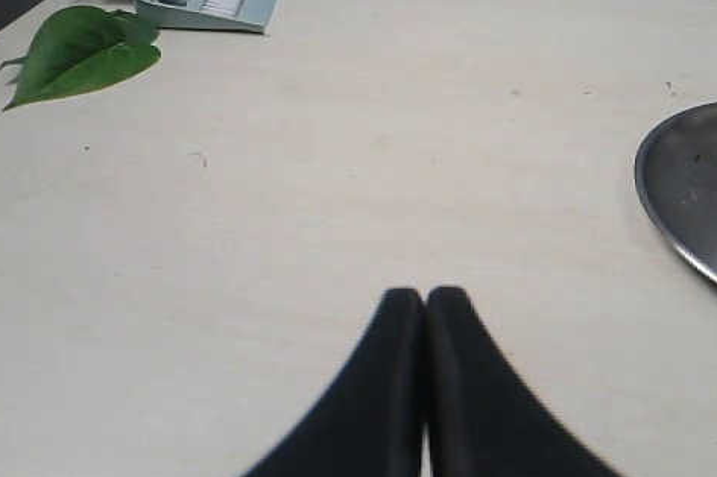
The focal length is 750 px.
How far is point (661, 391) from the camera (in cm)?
31.7
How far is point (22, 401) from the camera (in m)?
0.31
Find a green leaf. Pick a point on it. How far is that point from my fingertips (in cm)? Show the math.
Where the fingertips would meet: at (425, 345), depth: about 12.0 cm
Green leaf: at (138, 31), depth: about 58.5 cm
Forward = object depth - fingertip depth = 58.5 - 12.0 = 46.5 cm
Right of the fingertips: about -21.6 cm
Down from the fingertips: about -12.1 cm
Total distance = sqrt(forward^2 + right^2 + down^2) = sqrt(46.5^2 + (-21.6)^2 + (-12.1)^2) = 52.7 cm
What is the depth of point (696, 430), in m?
0.30
